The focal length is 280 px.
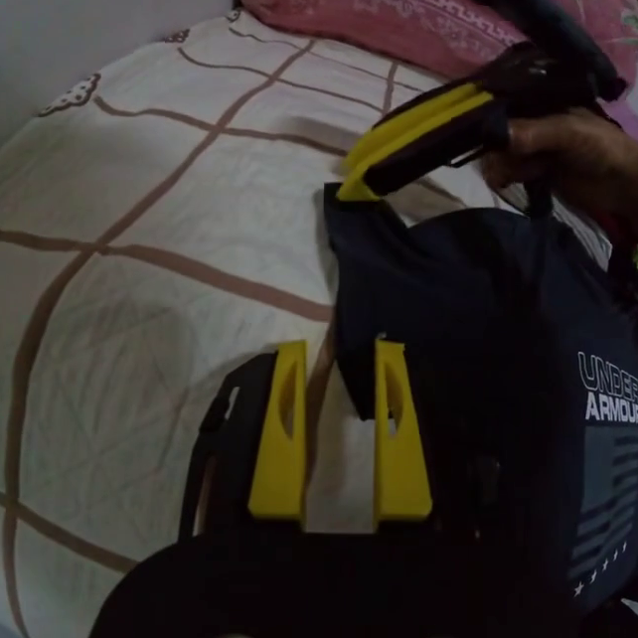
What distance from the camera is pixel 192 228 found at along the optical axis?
0.674 ft

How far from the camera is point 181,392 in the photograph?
158mm

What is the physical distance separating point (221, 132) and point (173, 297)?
0.724ft

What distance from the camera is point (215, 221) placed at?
214mm

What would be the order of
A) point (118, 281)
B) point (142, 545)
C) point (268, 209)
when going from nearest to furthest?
point (142, 545) < point (118, 281) < point (268, 209)

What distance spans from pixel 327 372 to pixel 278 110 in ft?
1.133

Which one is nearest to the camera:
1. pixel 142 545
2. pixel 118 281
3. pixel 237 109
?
pixel 142 545

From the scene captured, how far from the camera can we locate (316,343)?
0.632 ft

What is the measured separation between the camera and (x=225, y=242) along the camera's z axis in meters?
0.207

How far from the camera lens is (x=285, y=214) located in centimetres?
23.3

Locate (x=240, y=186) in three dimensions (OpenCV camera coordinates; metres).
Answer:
(-0.071, -0.123, 0.238)

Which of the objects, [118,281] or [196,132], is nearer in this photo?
[118,281]

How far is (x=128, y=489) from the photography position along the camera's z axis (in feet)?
0.415

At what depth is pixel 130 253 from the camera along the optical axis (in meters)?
0.183

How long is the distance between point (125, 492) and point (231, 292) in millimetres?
151

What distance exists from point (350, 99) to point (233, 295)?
0.408m

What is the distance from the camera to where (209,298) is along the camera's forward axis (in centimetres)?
18.6

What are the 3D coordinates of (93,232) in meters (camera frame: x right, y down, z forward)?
(-0.187, -0.077, 0.184)

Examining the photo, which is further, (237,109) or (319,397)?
(237,109)

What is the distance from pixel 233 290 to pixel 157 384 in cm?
8.1

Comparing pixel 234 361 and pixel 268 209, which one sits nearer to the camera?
pixel 234 361

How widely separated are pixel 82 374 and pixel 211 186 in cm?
18.7

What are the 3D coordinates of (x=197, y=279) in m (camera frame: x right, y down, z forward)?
(-0.087, -0.029, 0.189)
